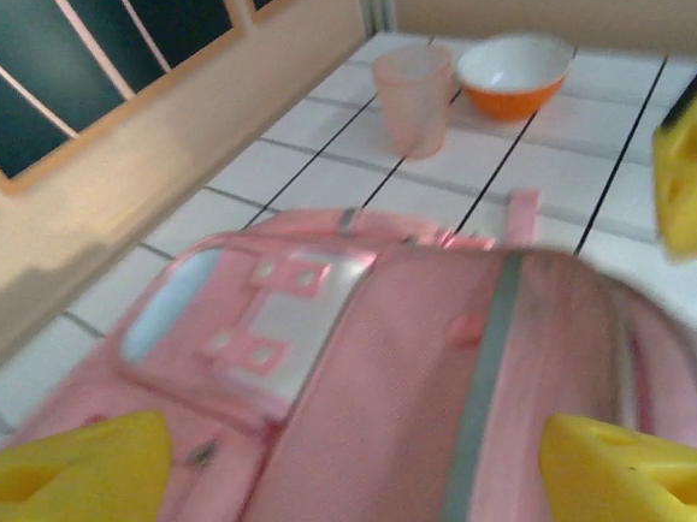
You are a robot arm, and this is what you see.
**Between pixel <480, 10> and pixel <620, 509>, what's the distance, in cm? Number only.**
74.9

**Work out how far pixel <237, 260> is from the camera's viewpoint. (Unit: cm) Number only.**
35.6

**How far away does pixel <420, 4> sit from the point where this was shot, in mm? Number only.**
730

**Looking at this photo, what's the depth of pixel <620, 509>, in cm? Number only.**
7.0

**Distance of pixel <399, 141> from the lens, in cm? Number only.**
50.6

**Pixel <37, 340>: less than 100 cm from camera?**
Yes.

